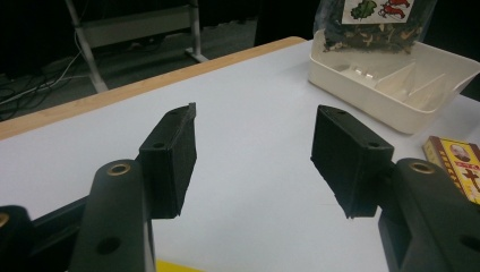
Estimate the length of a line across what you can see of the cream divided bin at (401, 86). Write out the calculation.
True size: about 22.4 cm
Opposite edges: (311, 53), (450, 100)
Size in the image = sqrt((450 - 311)^2 + (100 - 53)^2) = 147 px
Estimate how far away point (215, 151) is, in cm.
33.7
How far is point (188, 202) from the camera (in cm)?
27.7
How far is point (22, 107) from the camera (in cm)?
144.6
